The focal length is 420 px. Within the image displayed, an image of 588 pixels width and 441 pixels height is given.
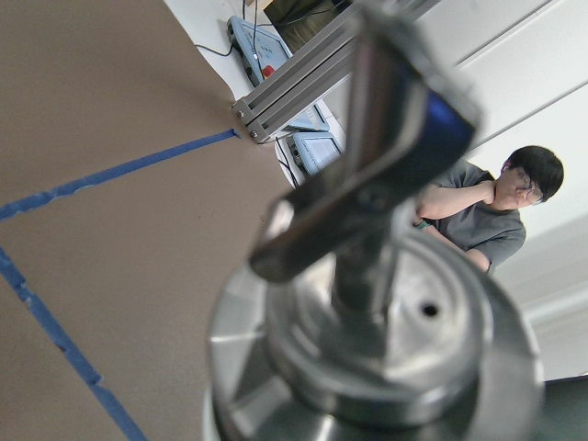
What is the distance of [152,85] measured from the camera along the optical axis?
0.483 metres

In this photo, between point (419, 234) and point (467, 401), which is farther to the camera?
point (419, 234)

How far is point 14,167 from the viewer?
1.009 feet

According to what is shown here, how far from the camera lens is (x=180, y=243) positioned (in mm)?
399

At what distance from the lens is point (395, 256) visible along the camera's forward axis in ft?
0.374

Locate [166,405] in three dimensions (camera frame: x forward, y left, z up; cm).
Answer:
(31.1, 9.4, -13.7)

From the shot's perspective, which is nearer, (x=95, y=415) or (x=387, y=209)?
(x=387, y=209)

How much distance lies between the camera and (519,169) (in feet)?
4.903

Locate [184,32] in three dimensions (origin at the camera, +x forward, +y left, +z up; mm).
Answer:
(595, 155, 261)

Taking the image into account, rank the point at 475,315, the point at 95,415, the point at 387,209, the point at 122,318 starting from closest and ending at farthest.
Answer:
the point at 387,209
the point at 475,315
the point at 95,415
the point at 122,318

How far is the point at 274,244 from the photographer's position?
0.114 meters

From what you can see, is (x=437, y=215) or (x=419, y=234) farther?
(x=437, y=215)

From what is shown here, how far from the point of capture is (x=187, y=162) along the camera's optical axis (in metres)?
0.465

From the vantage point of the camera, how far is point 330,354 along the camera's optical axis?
0.381 feet

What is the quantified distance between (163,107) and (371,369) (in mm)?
437

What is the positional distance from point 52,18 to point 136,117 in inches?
4.67

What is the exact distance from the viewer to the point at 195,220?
0.430m

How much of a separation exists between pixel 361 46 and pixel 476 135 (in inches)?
1.19

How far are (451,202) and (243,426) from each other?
1564 millimetres

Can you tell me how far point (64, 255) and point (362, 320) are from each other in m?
0.261

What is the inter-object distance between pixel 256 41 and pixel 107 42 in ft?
1.944

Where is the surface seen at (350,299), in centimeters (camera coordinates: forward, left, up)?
(12.0, -1.6, -2.3)

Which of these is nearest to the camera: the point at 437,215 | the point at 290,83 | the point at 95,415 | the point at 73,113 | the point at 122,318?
the point at 95,415
